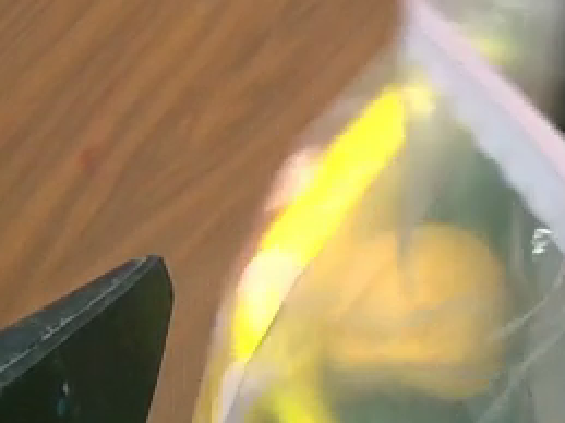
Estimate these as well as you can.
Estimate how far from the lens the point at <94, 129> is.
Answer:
around 523mm
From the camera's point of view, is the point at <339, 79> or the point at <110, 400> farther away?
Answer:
the point at <339, 79>
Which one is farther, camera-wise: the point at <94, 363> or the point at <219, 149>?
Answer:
the point at <219, 149>
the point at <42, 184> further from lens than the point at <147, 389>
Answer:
yes
